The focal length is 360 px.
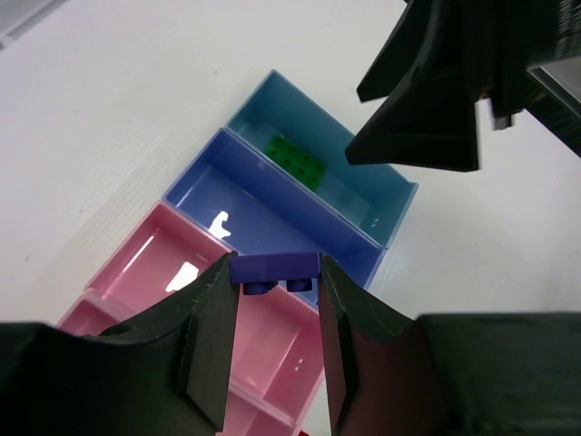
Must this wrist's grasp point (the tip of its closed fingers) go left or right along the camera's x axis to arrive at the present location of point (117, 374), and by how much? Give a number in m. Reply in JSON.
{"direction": "left", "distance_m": 0.018}

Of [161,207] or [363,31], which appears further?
[363,31]

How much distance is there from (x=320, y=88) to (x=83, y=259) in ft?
0.965

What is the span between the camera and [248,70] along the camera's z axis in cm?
37.5

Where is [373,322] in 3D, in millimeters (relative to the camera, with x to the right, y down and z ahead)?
(17, 23, 77)

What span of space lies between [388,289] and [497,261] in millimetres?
168

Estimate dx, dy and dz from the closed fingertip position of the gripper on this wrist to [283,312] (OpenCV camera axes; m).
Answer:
(-0.002, 0.065, 0.168)

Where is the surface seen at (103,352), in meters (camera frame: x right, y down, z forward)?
(-0.024, 0.017, 0.044)

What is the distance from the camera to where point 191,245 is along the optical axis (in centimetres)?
29.8

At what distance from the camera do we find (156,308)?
9.0 cm

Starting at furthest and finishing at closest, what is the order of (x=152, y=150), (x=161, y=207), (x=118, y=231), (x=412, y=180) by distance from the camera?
(x=412, y=180)
(x=152, y=150)
(x=118, y=231)
(x=161, y=207)

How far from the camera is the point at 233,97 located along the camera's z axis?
36.0 cm

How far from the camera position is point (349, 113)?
40.9 cm

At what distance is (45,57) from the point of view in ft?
1.001

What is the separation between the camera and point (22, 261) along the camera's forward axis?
10.39 inches

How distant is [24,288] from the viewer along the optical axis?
26.1cm

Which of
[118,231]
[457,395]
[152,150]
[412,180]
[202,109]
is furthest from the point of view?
[412,180]

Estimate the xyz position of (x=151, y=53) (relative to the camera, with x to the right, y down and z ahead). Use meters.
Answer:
(-0.138, -0.159, 0.340)

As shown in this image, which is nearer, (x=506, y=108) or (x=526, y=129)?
(x=506, y=108)

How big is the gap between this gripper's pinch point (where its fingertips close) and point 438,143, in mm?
116

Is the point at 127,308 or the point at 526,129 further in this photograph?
the point at 526,129

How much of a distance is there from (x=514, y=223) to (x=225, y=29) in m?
0.427

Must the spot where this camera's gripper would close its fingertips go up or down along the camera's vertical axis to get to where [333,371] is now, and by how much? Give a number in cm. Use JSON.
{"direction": "down", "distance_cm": 2.3}

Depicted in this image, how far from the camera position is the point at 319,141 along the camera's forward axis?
344mm

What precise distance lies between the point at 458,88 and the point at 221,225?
0.221m

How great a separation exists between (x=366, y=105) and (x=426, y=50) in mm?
268

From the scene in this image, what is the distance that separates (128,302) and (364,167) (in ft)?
0.777
